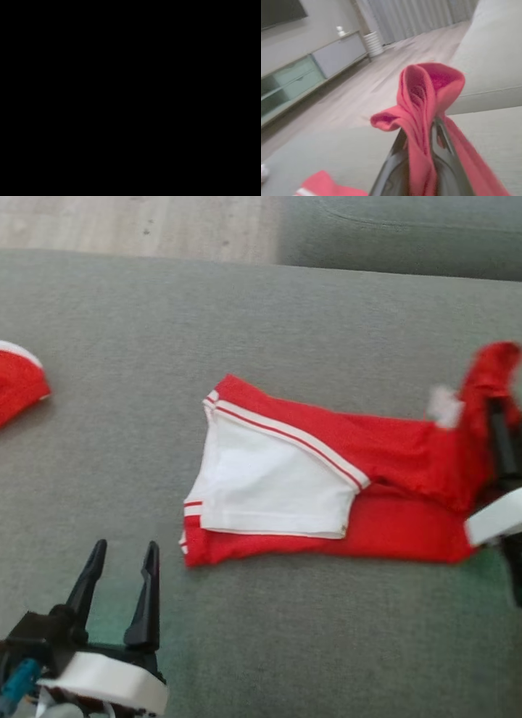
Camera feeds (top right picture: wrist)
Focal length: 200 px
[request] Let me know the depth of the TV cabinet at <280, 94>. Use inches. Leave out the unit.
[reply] 82.3
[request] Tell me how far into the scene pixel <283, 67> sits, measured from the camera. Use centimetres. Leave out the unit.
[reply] 205.8
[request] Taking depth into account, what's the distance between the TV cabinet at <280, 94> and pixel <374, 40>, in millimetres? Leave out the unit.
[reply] 1722
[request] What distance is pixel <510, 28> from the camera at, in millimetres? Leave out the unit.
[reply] 661
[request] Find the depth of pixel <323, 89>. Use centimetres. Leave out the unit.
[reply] 282.4
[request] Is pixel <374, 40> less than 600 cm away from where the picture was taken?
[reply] Yes.
